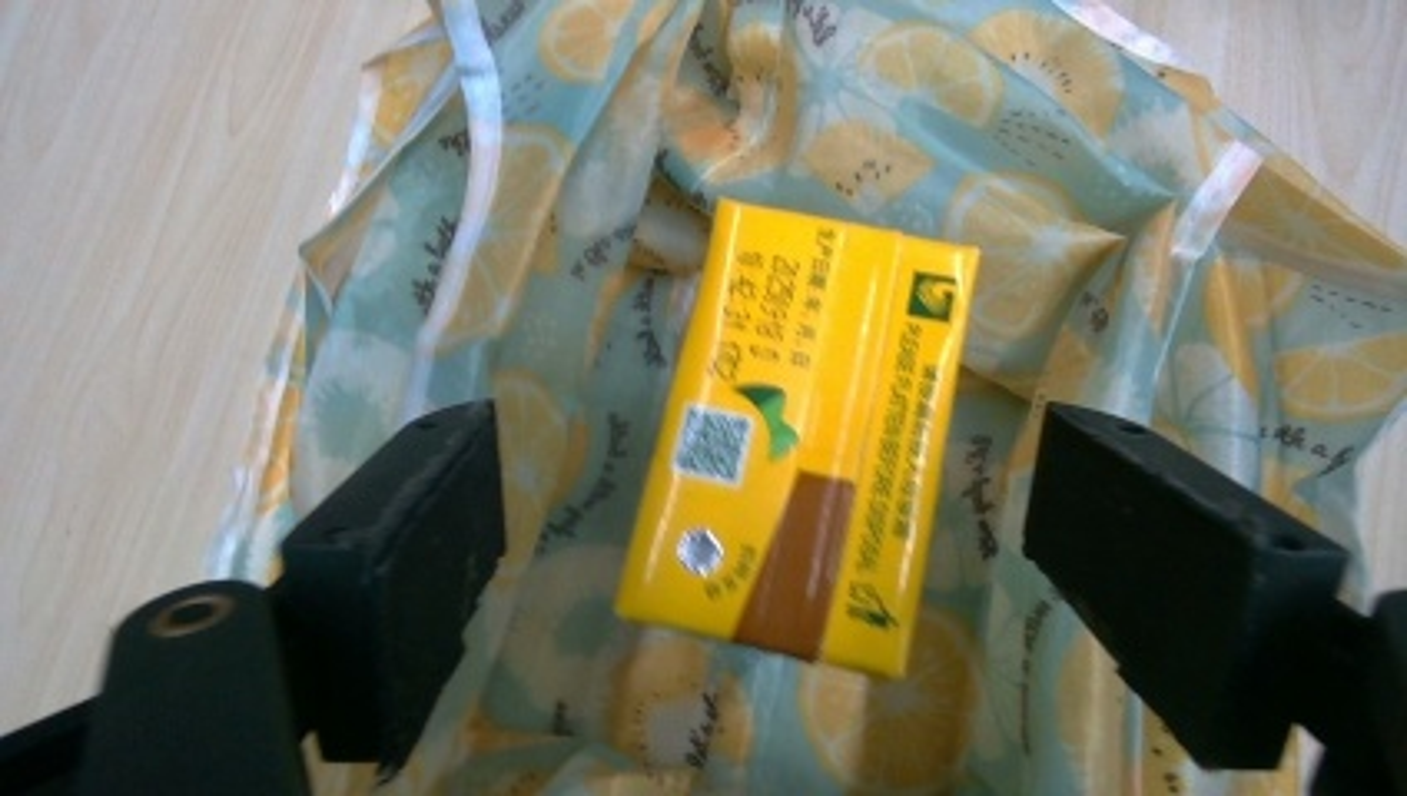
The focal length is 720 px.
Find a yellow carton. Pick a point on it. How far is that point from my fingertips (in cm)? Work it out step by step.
Where the fingertips would meet: at (765, 446), depth: about 11.4 cm
Yellow carton: at (784, 522), depth: about 9.8 cm
Ahead = object depth - fingertip depth = 9.8 - 11.4 = -1.6 cm
Right of the fingertips: about 0.1 cm
Down from the fingertips: about 0.9 cm
Distance = sqrt(ahead^2 + right^2 + down^2) = sqrt((-1.6)^2 + 0.1^2 + 0.9^2) = 1.8 cm
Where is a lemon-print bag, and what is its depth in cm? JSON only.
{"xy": [1000, 124], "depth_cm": 16.8}
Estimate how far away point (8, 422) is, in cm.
22.6
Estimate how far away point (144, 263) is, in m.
0.234
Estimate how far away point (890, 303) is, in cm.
10.4
